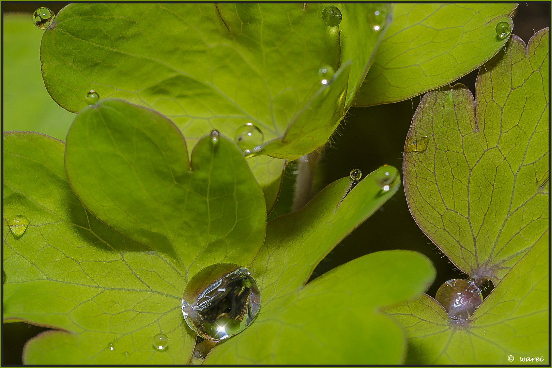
The range from the camera to the heart-shaped leaf near (214, 66) is 3.5cm.
The camera is separated from the tiny water bead near (220, 301) by 3.0cm.
Straight-line distance, the tiny water bead near (220, 301) to the heart-shaped leaf near (214, 66): 1.5cm.
